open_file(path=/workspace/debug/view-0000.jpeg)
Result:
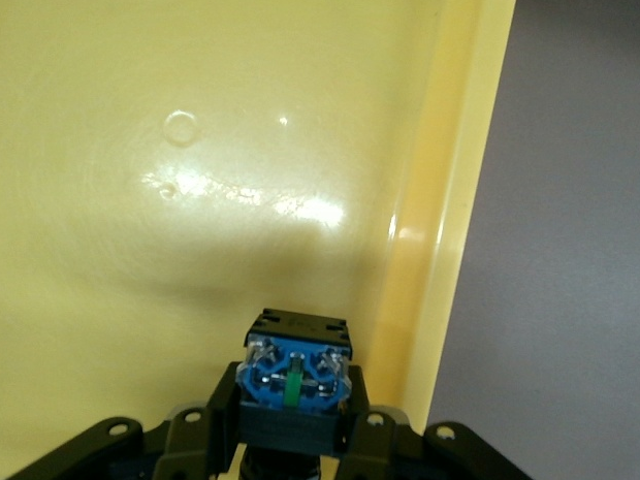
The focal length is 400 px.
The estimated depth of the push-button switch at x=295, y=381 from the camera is 0.13 m.
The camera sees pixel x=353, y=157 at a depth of 0.19 m.
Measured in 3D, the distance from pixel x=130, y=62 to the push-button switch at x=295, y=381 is 0.16 m.
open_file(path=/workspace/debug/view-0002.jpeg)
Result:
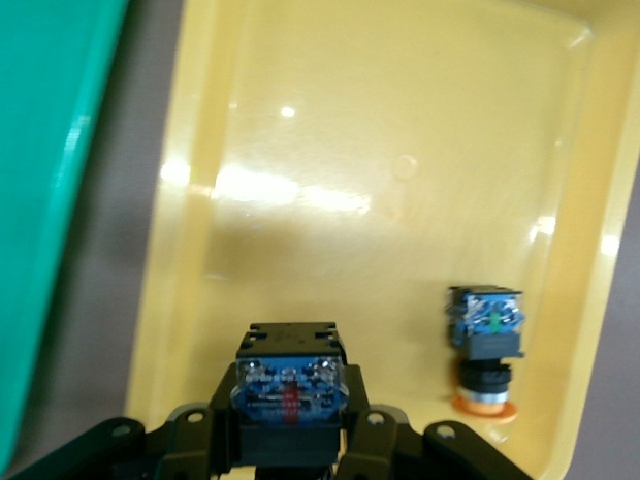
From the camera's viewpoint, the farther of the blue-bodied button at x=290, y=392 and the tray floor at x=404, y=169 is the tray floor.
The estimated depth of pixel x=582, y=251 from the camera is 0.24 m.
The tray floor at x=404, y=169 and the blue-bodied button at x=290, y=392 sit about 0.16 m from each other.
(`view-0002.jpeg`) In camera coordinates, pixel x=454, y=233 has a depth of 0.25 m.
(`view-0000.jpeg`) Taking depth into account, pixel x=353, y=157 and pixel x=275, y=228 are 0.05 m apart.
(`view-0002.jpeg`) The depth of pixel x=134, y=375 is 0.20 m.
